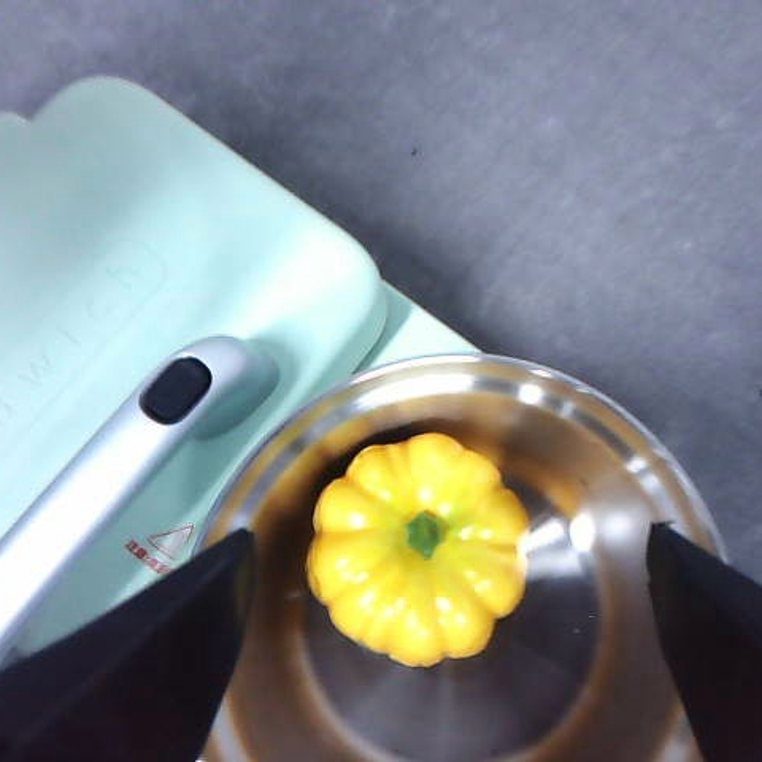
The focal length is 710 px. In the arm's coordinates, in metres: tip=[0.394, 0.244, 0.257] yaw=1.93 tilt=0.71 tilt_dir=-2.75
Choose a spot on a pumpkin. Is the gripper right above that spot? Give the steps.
Pumpkin: pixel (418, 545)
Spot straight below the gripper: (457, 591)
Offset right in the image ≈ -0.013 m
Offset up in the image ≈ 0.014 m
Image right, in the arm's axes = (cos(yaw), sin(yaw)) = (cos(1.93), sin(1.93)) = (-0.352, 0.936)
Image up, in the arm's axes = (-sin(yaw), cos(yaw)) = (-0.936, -0.352)
Move = offset right × image right + offset up × image up = -0.013 × (-0.352, 0.936) + 0.014 × (-0.936, -0.352) = (-0.009, -0.017) m
Target = tip + move = (0.394, 0.244) + (-0.009, -0.017) = (0.385, 0.227) m
Distance to move = √((-0.009)² + (-0.017)²) = 0.019 m
Lined up (within 0.02 m)? 0.019 < 0.02, so yes
